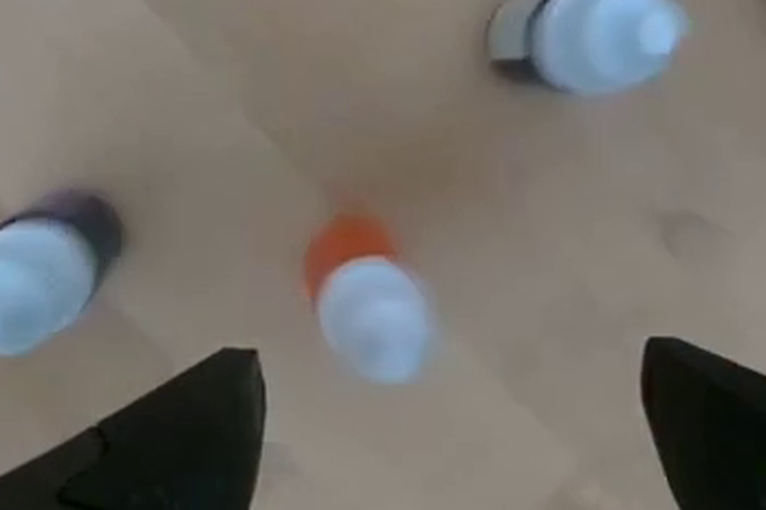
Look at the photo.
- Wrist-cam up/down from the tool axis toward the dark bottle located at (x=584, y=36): Up
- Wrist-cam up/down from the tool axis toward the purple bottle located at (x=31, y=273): Up
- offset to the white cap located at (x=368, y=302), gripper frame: 0.014 m to the left; 0.008 m up; 0.006 m forward
